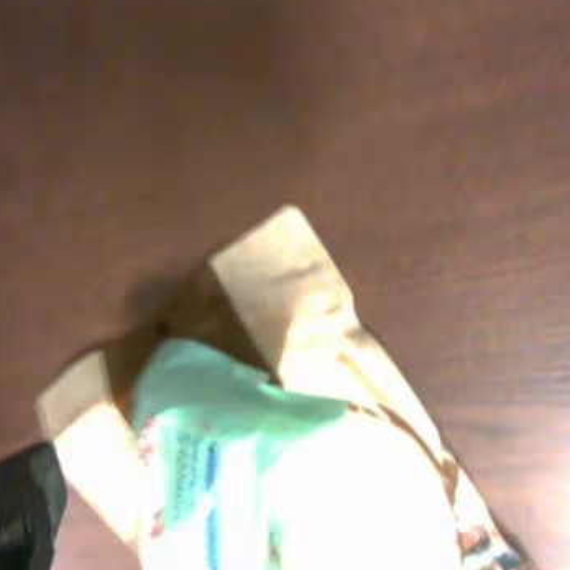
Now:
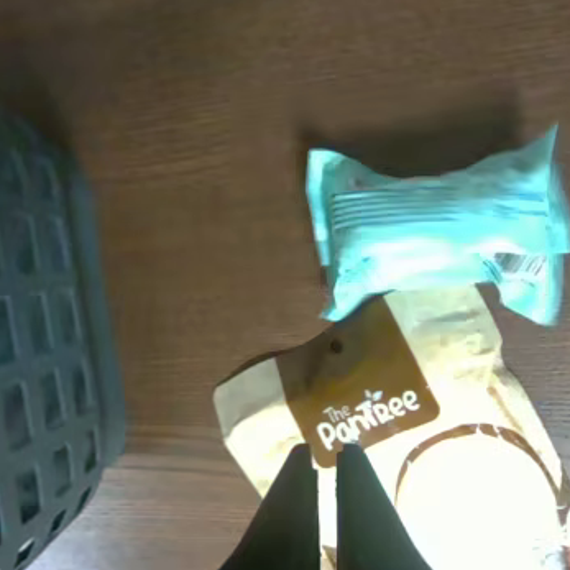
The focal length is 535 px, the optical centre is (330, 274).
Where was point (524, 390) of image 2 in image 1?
[386, 351]
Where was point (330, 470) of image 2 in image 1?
[170, 478]
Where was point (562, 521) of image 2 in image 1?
[451, 501]
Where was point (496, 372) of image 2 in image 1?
[349, 334]
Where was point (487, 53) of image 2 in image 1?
out of view
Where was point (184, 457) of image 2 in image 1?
hidden
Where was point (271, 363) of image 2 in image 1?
[96, 362]
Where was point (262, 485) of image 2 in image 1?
[102, 504]
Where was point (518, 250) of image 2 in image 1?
moved
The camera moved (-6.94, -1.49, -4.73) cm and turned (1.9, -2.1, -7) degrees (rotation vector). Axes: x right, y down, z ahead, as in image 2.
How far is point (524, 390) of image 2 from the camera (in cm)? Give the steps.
Match in image 1: (386, 351)
Lens distortion: small
Without the rotation = (386, 351) rotated by (-1.9, 2.1, 7) degrees = (395, 377)
Disparity in x = 395 - 524 = -129 px
Pixels from centre = 395 - 330 = 65 px
Depth = (focal length * move right - pixels from centre * move ahead) / disparity = (535 * (-6.94) - 65 * (-4.73)) / (-129) = (-3712.9 - (-307.45)) / (-129) = -3405.45 / (-129) = 26.4 cm
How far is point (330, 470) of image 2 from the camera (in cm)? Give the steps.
Match in image 1: (170, 478)
Lens distortion: small
Without the rotation = (170, 478) rotated by (-1.9, 2.1, 7) degrees = (165, 476)
Disparity in x = 165 - 330 = -165 px
Pixels from centre = 165 - 330 = -165 px
Depth = (focal length * move right - pixels from centre * move ahead) / disparity = (535 * (-6.94) - (-165) * (-4.73)) / (-165) = (-3712.9 - 780.45) / (-165) = -4493.35 / (-165) = 27.2 cm
